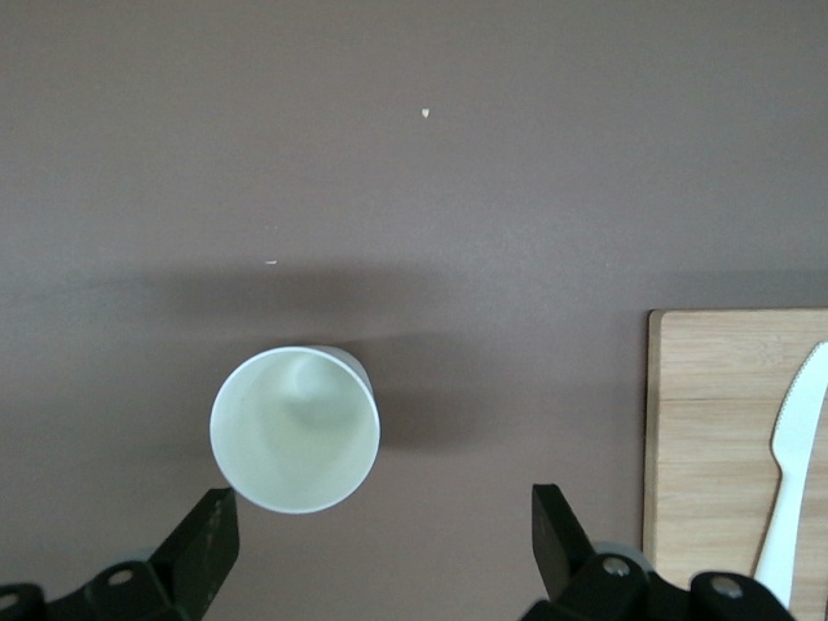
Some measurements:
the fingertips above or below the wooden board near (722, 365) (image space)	below
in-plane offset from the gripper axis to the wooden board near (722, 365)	right: 190 mm, up: 14 mm
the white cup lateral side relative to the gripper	left
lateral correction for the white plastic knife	right: 233 mm
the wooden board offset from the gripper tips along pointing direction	126 mm
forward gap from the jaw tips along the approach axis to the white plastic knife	122 mm
